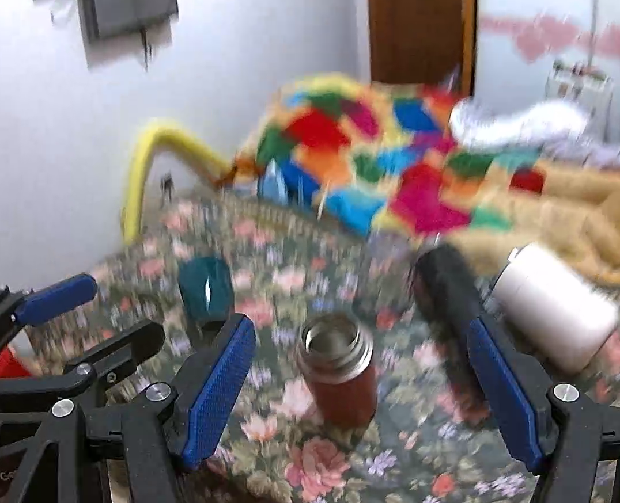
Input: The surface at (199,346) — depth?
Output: 17 inches
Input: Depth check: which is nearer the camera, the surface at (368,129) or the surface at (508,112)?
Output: The surface at (368,129)
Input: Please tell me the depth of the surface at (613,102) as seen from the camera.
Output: 53 inches
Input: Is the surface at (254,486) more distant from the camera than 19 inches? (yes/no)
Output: No
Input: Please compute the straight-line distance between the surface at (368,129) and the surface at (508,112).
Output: 57 inches
